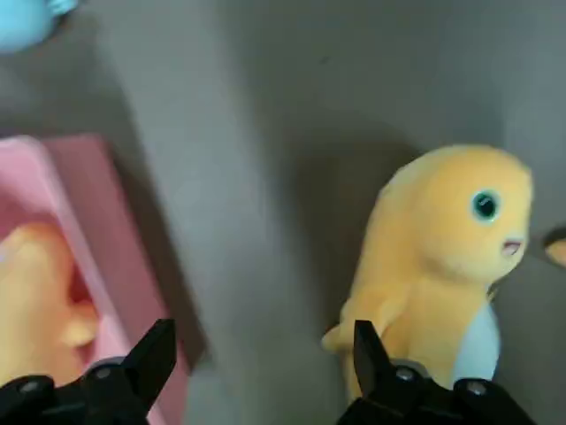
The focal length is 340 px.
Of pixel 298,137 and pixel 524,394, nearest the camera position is pixel 298,137.
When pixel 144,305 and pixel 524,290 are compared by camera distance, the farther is pixel 524,290.
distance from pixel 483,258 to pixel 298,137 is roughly 18.3 cm
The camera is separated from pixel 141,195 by 33.4 cm.
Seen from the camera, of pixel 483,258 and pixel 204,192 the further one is pixel 204,192.
